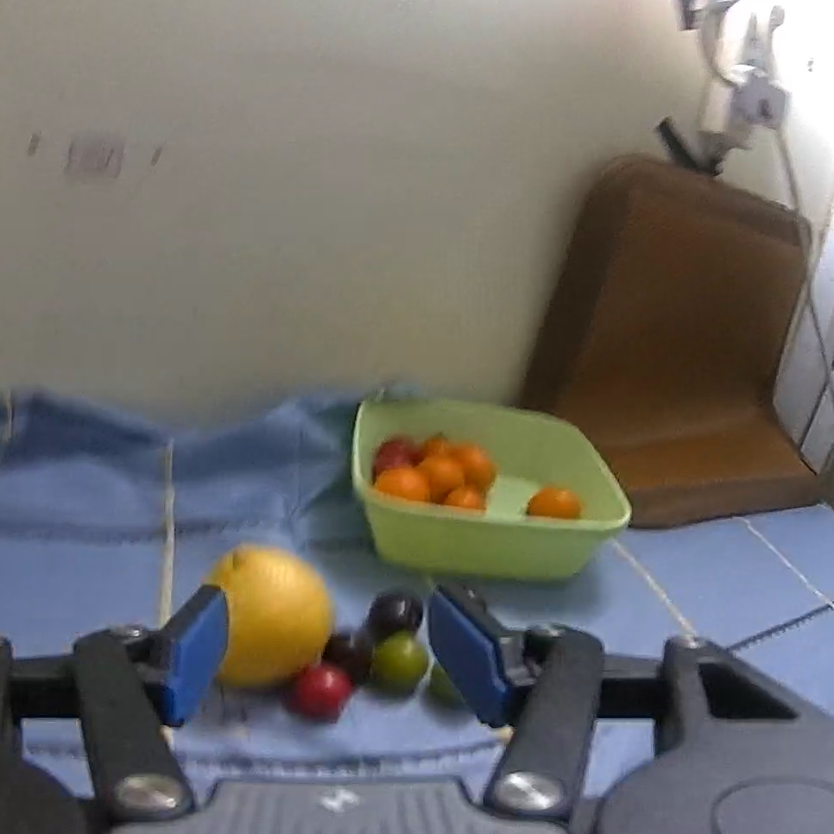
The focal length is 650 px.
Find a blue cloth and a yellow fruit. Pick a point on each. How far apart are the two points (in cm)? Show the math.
Blue cloth: pixel (22, 592), depth ≈ 32.2 cm
Yellow fruit: pixel (276, 627), depth ≈ 27.3 cm
Difference in the image plane ≈ 14.9 cm
Depth difference = 32.2 − 27.3 = 4.9 cm
Distance = √(difference in the image plane² + depth difference²) = √(14.9² + 4.9²) = 15.7 cm
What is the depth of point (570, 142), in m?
0.427
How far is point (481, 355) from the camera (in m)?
0.506
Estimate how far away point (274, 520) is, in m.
0.403
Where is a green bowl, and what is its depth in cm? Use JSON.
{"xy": [496, 540], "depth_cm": 36.3}
